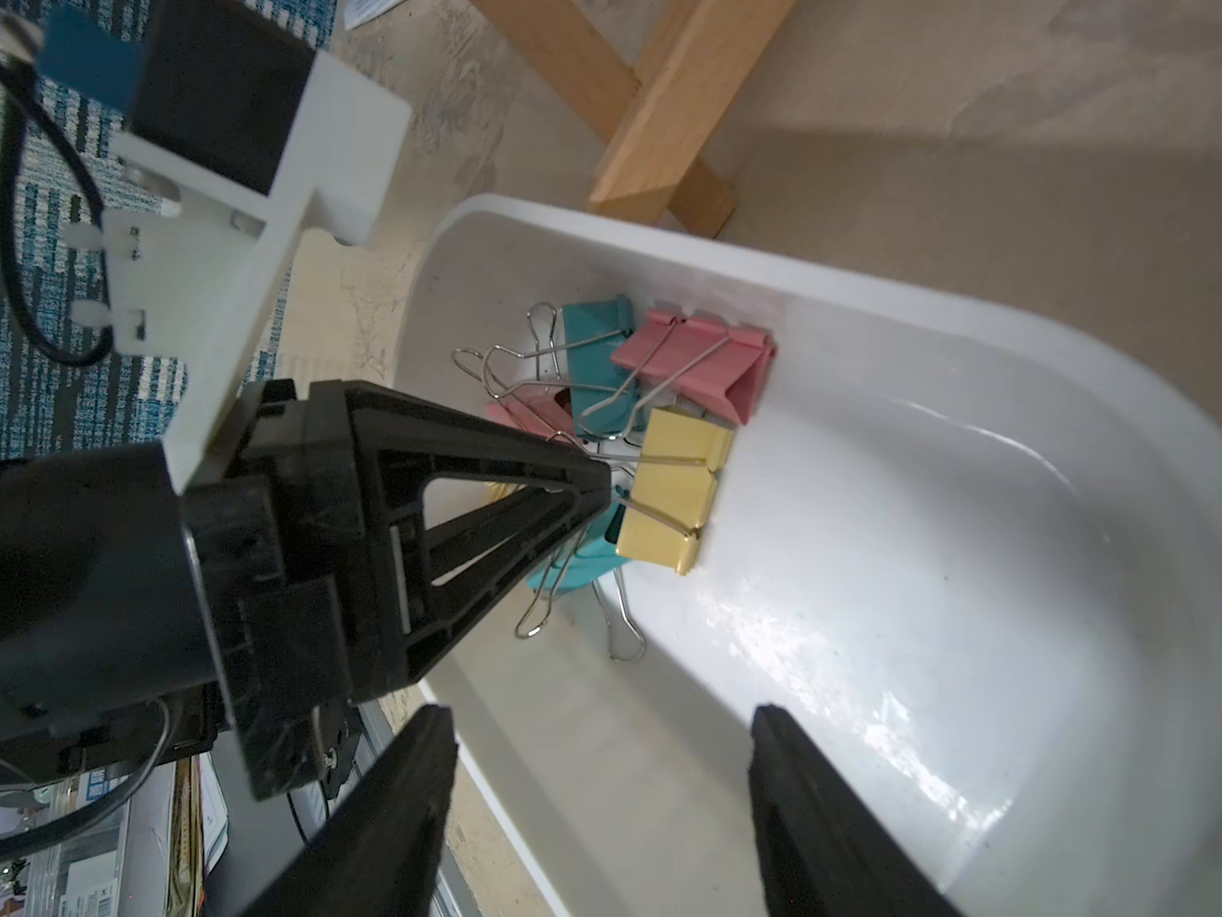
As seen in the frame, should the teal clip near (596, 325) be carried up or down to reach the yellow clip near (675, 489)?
down
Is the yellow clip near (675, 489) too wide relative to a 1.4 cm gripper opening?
Yes.
